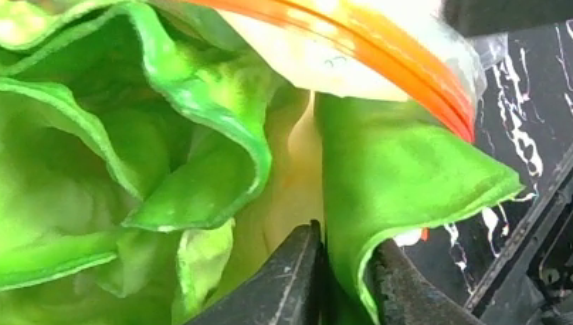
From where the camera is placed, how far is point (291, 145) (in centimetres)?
13.7

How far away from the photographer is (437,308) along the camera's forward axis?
9.4 centimetres

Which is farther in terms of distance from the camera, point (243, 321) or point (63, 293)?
point (63, 293)

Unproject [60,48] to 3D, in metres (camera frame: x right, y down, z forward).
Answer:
(-0.040, -0.020, 0.115)

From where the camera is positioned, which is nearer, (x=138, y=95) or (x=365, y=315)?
(x=365, y=315)

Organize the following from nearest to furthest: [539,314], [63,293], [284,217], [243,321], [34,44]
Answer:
[243,321] → [34,44] → [284,217] → [63,293] → [539,314]

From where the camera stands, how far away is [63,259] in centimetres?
13.3

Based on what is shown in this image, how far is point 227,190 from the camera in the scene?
0.123 m

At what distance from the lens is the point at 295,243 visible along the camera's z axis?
129 mm

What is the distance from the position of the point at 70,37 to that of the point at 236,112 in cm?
3.2

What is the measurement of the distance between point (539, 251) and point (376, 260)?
35.0cm

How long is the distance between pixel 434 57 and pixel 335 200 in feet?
0.120

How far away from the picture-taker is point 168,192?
0.131 m

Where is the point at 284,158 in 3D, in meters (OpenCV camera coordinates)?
(0.000, -0.001, 0.137)

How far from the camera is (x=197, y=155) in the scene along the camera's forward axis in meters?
0.135

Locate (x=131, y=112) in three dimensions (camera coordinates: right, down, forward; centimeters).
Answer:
(-3.4, -1.1, 13.9)

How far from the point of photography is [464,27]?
136 millimetres

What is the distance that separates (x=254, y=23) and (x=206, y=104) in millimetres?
16

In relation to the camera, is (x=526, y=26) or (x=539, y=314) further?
(x=539, y=314)

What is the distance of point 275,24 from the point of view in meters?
0.109

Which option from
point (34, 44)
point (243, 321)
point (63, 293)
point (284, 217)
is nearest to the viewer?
point (243, 321)

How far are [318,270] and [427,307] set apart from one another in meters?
0.034

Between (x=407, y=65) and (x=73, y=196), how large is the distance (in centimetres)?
7.8
